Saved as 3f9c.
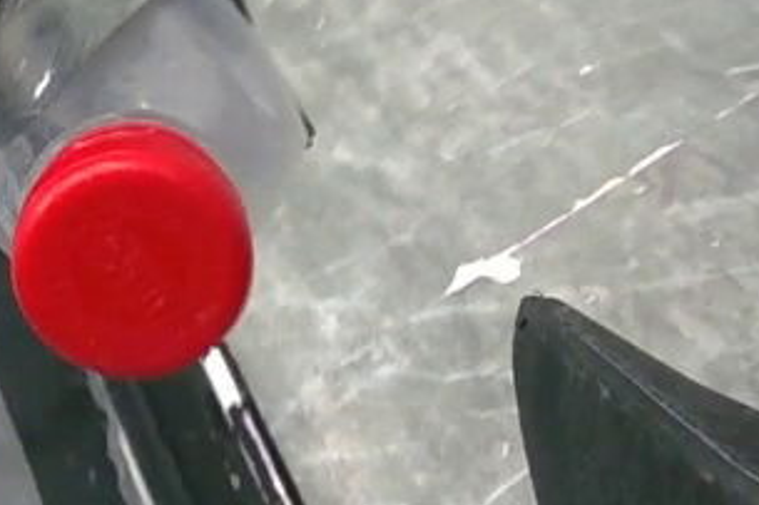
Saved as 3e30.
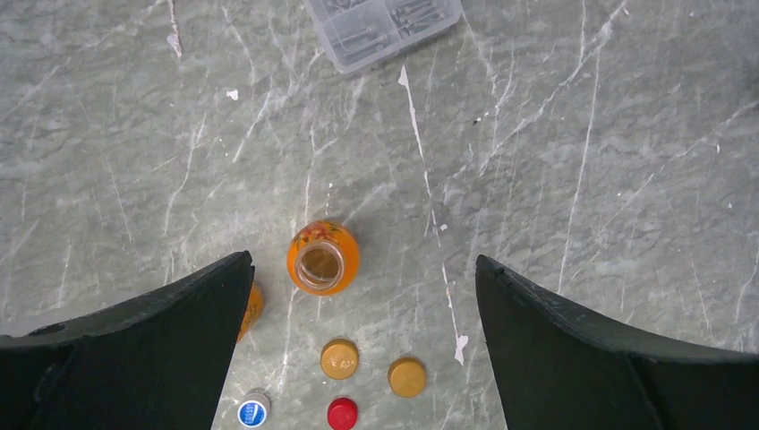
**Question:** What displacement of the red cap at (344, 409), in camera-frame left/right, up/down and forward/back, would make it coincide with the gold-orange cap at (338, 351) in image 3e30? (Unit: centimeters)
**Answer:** left 0.5, up 6.2, back 0.2

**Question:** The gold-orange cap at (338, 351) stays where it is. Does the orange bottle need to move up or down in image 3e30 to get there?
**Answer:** down

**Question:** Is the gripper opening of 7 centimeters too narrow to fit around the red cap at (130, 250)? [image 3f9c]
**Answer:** nope

